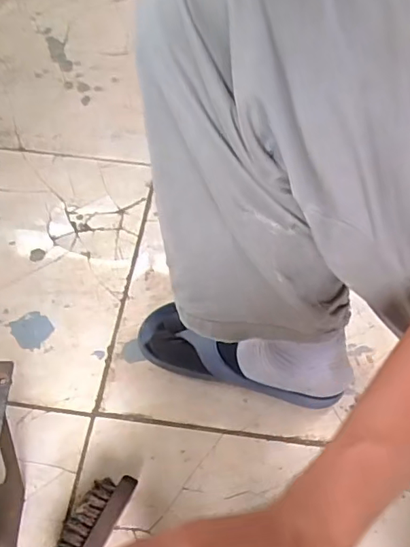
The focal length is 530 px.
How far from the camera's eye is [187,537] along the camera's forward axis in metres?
0.245

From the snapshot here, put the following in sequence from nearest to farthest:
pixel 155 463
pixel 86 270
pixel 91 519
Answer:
1. pixel 91 519
2. pixel 155 463
3. pixel 86 270

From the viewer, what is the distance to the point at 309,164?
0.313m

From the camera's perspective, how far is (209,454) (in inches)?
23.05

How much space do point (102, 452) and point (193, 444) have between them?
0.350 feet

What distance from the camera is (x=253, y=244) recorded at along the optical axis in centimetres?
39.0

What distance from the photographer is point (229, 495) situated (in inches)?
21.78

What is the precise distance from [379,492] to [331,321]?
214mm

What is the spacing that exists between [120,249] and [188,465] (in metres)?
0.323

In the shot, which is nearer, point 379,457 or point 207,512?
point 379,457

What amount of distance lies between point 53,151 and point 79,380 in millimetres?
388

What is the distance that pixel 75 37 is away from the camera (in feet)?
3.203

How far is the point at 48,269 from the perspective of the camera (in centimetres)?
73.5

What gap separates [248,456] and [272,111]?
0.413 meters

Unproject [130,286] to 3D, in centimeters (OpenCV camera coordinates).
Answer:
(-10.0, 2.2, 71.9)

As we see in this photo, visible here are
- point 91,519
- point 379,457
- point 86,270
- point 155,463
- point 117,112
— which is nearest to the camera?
point 379,457

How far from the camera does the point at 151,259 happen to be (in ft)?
2.434

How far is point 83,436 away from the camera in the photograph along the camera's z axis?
0.596m

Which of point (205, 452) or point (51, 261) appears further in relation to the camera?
point (51, 261)

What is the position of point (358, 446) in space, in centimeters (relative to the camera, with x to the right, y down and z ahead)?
(8.7, 9.8, 28.3)

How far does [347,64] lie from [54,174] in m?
0.608

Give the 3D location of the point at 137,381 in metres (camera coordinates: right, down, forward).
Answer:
(-0.084, 0.136, 0.640)
